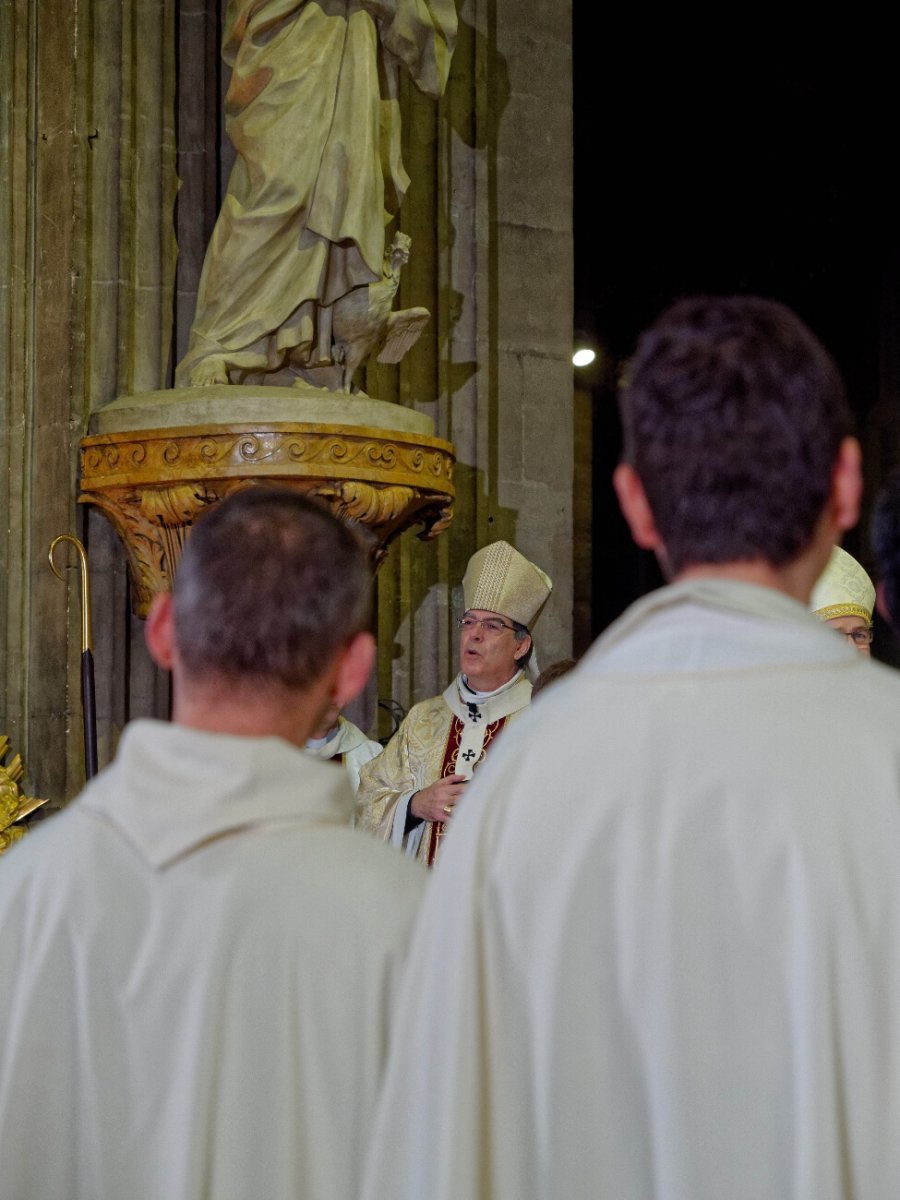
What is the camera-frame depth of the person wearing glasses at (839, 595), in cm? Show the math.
Edges: (835, 546), (870, 655)
True size parallel to the image plane ~ 31.2 cm
Size in pixels = sqrt((870 - 835)**2 + (655 - 546)**2) = 114 px
Focal length ~ 1790 px
Distance from the camera = focal length * true size / size in pixels = 1790 * 31.2 / 114 = 489.9 cm
